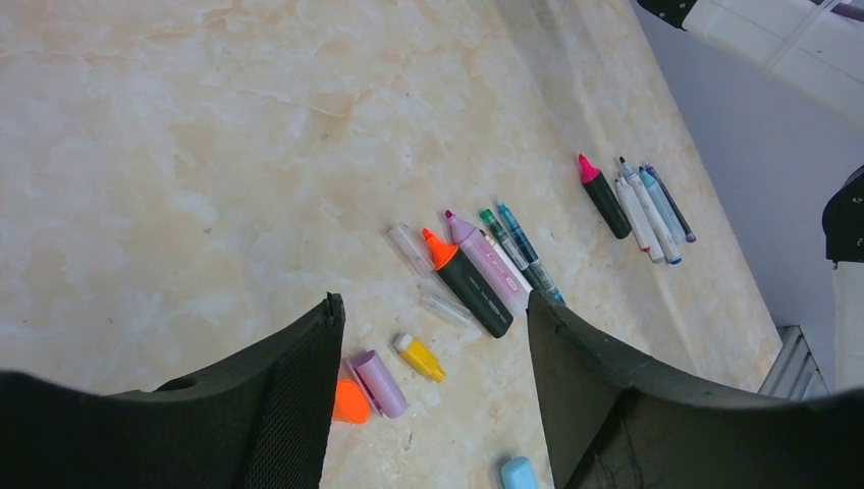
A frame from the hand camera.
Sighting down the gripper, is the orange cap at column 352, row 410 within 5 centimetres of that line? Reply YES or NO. NO
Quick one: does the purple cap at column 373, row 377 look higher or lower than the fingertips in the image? lower
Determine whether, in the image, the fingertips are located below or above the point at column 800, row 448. above
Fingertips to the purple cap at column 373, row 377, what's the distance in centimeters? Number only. 12.9
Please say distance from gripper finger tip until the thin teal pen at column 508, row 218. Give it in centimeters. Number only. 23.6
